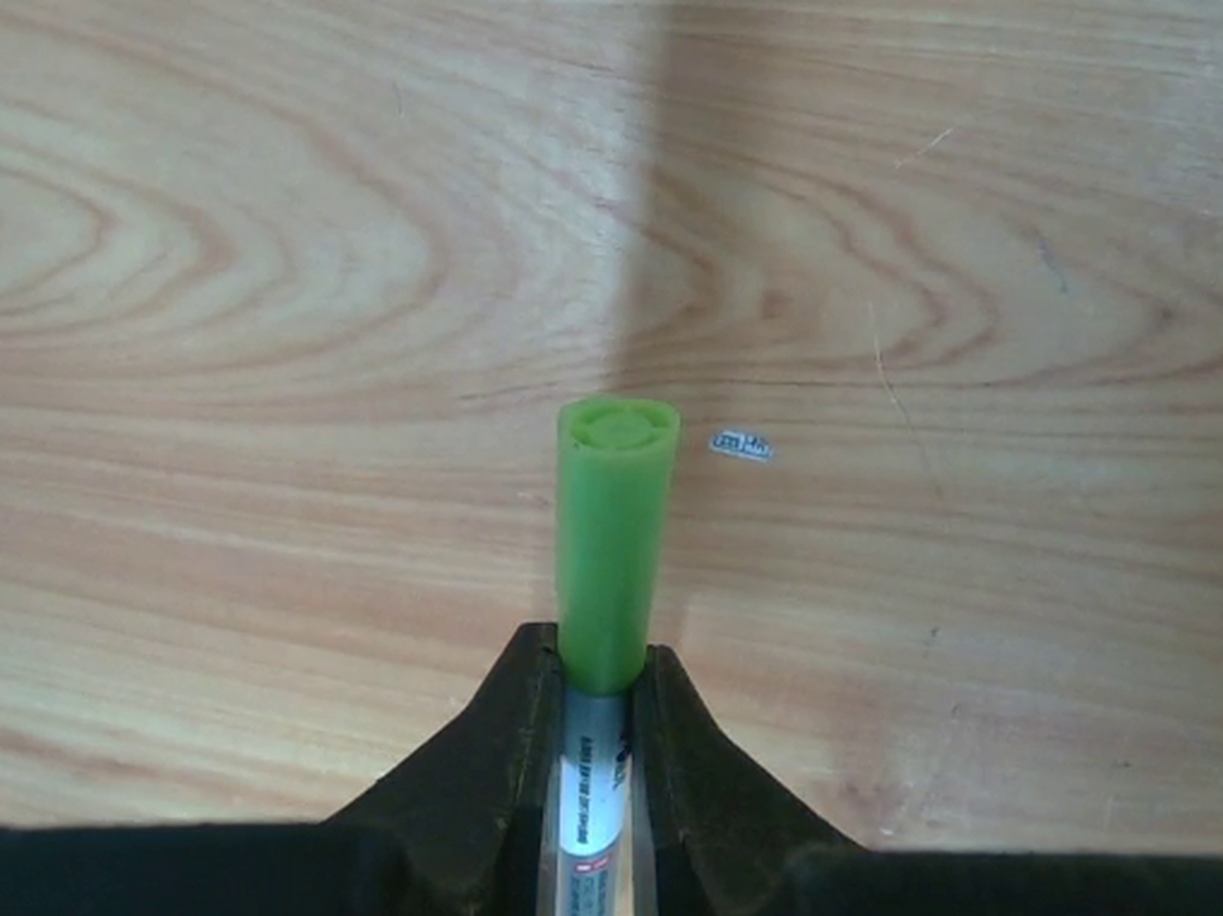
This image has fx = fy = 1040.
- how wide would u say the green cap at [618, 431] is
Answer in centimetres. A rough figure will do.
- around 1 cm
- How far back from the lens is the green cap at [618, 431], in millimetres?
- around 101 mm
